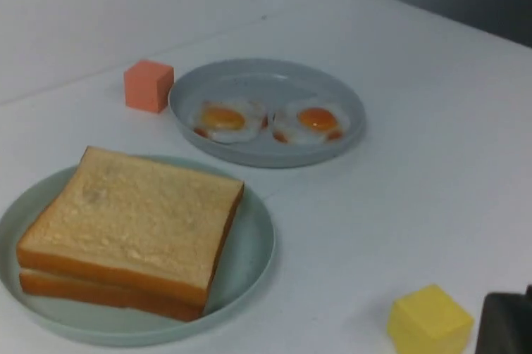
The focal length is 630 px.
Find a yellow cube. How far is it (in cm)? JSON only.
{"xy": [428, 329], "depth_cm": 36.7}
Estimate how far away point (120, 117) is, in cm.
59.8
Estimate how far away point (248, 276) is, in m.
0.43
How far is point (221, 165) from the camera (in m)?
0.55
